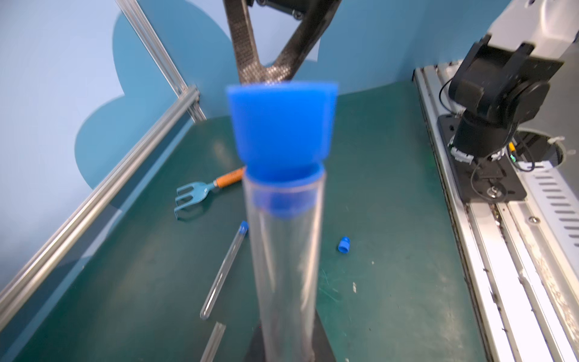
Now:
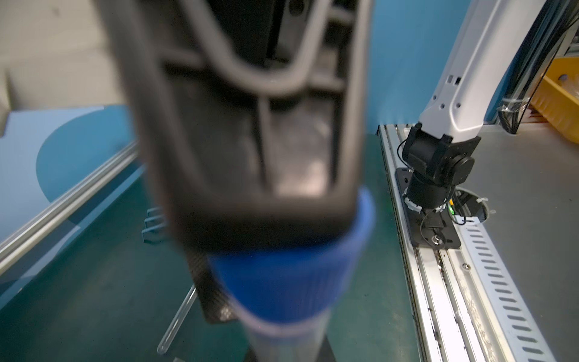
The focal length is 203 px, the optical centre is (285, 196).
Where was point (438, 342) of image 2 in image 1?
[497, 305]
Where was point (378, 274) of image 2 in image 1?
[420, 235]
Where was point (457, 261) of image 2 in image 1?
[521, 215]
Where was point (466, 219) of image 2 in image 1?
[534, 165]
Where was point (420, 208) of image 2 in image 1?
[471, 158]
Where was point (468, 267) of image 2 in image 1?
[536, 220]
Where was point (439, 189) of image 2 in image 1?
[495, 131]
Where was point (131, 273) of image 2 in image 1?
[170, 248]
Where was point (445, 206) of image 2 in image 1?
[504, 153]
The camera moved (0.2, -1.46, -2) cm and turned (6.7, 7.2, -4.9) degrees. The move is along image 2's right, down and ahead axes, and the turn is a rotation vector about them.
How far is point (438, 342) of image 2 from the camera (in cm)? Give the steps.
Same point in image 1: (497, 305)
Lens distortion: small, but non-square pixels can throw off triangulation
Depth by eye ≈ 25.9 cm
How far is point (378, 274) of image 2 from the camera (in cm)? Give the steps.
Same point in image 1: (420, 235)
Lens distortion: small, but non-square pixels can throw off triangulation
Depth by eye ≈ 32.2 cm
